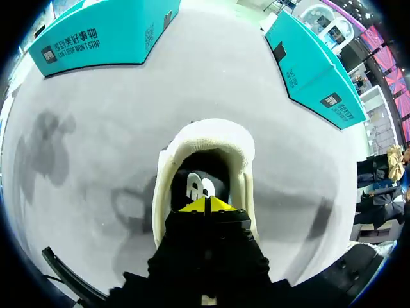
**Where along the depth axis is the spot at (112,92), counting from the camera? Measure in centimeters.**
16.8 cm

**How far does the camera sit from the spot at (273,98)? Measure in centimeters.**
24.7 cm

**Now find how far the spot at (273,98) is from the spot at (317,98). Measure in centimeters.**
12.6 cm

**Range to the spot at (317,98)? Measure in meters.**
0.234 m

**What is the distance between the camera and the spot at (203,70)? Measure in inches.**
8.6 in

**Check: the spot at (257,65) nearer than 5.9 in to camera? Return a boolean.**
false

